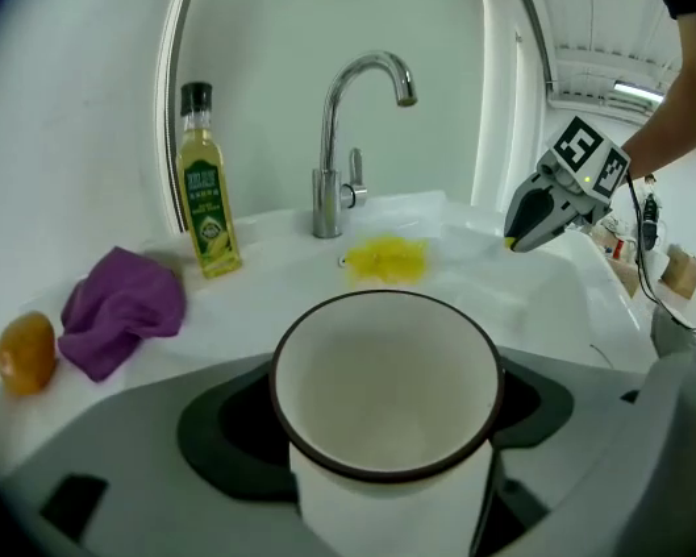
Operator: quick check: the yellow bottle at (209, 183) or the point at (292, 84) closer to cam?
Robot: yellow bottle at (209, 183)
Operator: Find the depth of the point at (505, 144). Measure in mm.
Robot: 859
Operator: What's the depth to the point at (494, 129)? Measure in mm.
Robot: 867
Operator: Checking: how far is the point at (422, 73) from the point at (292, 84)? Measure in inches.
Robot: 21.9
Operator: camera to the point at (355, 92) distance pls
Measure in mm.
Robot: 415
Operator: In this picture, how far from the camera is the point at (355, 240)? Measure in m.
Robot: 0.320
